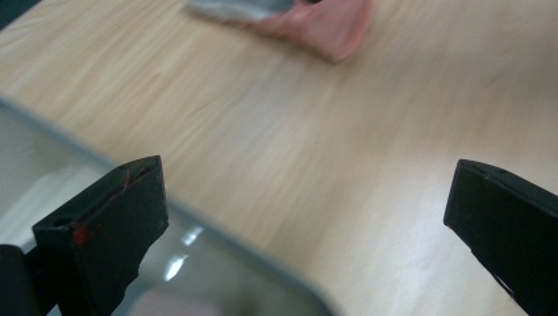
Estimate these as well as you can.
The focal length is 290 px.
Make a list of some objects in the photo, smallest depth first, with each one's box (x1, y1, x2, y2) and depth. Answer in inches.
1. clear plastic container: [0, 100, 332, 316], 8.1 in
2. pink cloth: [241, 0, 372, 62], 9.9 in

